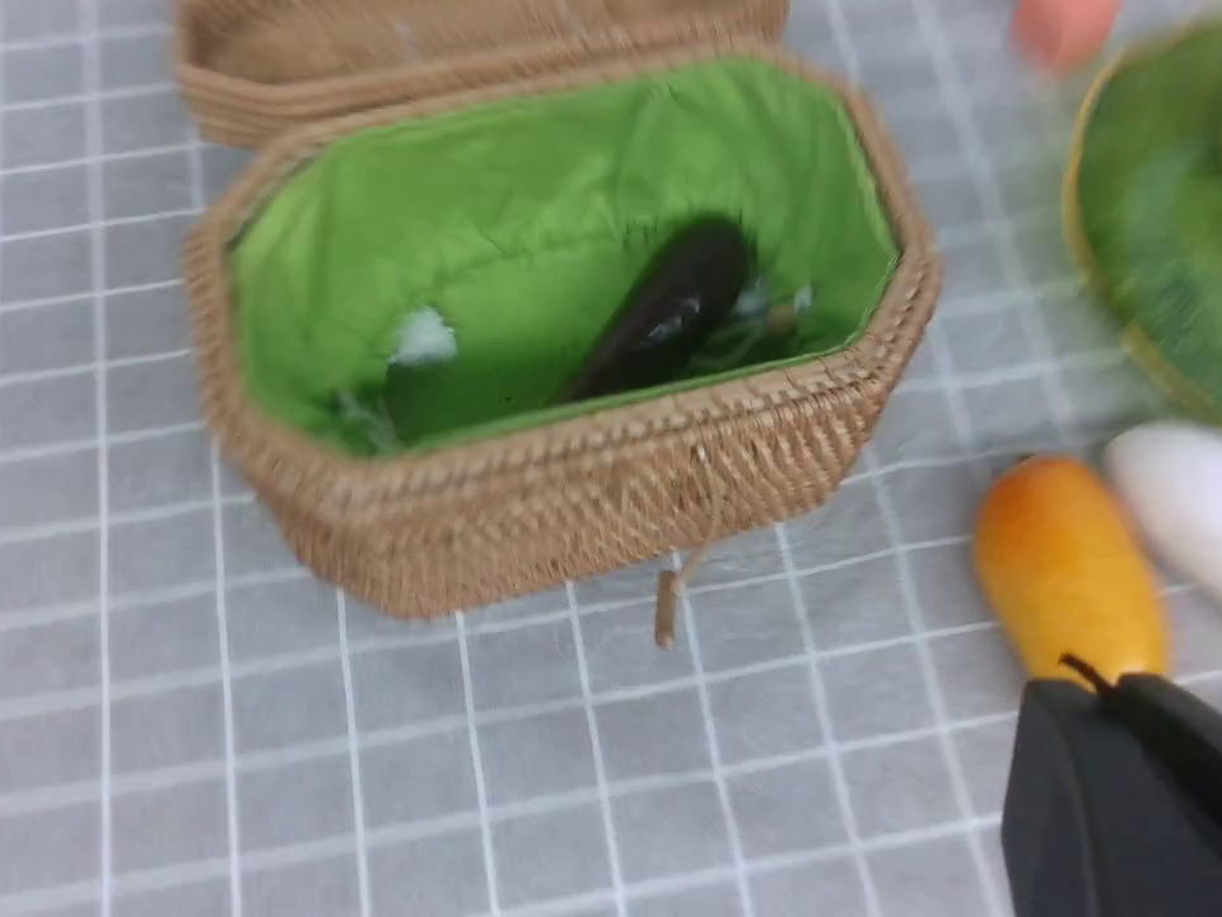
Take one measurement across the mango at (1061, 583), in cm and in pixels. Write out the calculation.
True span ≈ 6.2 cm
Endpoints: (997, 617), (1138, 543)
Span in pixels = √((1138 − 997)² + (617 − 543)²) = 159 px
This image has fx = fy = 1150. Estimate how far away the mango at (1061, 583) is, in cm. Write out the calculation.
Depth = focal length × true span / span in pixels = 1150 × 6.2 / 159 = 44.8 cm
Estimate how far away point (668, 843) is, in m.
0.46
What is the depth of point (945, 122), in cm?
59.9
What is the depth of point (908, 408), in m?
0.53
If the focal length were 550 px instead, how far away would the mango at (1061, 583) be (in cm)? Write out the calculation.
Depth = focal length × true span / span in pixels = 550 × 6.2 / 159 = 21.4 cm
